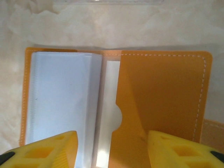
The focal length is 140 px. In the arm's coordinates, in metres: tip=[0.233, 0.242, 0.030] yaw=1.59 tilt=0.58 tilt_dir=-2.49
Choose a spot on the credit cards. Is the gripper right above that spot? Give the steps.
Credit cards: at (109, 105)
Spot straight below the gripper: (118, 132)
Offset right in the picture ~ -0.011 m
Offset up in the picture ~ 0.019 m
Picture right, in the arm's axes = (cos(yaw), sin(yaw)) = (cos(1.59), sin(1.59)) = (-0.019, 1.000)
Picture up, in the arm's axes = (-sin(yaw), cos(yaw)) = (-1.000, -0.019)
Move = offset right * picture right + offset up * picture up = -0.011 * (-0.019, 1.000) + 0.019 * (-1.000, -0.019) = (-0.019, -0.011) m
New position = tip + move = (0.233, 0.242) + (-0.019, -0.011) = (0.214, 0.231) m
Length of the move = sqrt((-0.019)**2 + (-0.011)**2) = 0.022 m
Lined up (within 0.02 m)? 0.022 >= 0.02, so no
